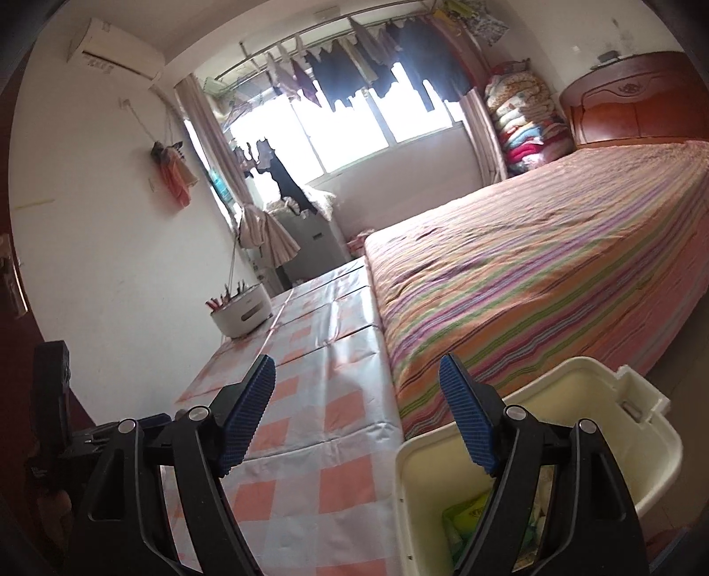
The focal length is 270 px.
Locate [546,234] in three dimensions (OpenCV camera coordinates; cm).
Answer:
(39.1, -11.5, 45.6)

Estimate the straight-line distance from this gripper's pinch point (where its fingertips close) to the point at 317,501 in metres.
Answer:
0.170

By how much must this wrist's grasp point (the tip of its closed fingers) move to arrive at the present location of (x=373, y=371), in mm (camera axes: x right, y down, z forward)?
(21, 74, 227)

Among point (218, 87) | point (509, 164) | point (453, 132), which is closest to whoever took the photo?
point (218, 87)

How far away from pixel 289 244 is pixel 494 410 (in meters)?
1.953

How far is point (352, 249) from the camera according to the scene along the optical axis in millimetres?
2500

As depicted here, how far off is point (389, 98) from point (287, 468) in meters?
3.083

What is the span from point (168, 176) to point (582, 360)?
1645mm

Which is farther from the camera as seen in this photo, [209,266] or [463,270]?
[209,266]

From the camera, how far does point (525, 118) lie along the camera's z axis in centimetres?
167.2

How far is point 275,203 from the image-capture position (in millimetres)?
2036

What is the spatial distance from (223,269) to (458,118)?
2723 mm

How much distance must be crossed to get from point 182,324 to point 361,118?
8.408 ft

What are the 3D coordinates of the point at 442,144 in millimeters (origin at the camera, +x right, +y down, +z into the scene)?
(895, -1535, 2488)

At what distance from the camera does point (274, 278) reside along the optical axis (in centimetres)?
207.9

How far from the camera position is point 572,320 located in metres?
0.305

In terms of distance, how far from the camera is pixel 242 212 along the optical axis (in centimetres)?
174.2

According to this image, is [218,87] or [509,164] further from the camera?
[509,164]

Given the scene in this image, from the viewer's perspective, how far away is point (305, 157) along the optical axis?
255.0 cm

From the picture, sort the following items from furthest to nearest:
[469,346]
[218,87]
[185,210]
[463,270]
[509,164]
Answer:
[509,164], [218,87], [185,210], [463,270], [469,346]

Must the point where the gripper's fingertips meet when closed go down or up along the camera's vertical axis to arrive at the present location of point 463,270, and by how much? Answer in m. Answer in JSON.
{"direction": "up", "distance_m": 0.076}

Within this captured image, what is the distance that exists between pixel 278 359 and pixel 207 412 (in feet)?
1.652

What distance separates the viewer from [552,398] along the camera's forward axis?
0.188m

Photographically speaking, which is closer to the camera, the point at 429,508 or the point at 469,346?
the point at 429,508

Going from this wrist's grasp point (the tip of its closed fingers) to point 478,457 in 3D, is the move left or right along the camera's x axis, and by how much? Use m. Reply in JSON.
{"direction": "right", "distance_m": 0.037}

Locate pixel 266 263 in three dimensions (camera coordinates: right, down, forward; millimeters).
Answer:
(-667, -195, 1941)

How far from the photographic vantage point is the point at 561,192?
68.8 cm
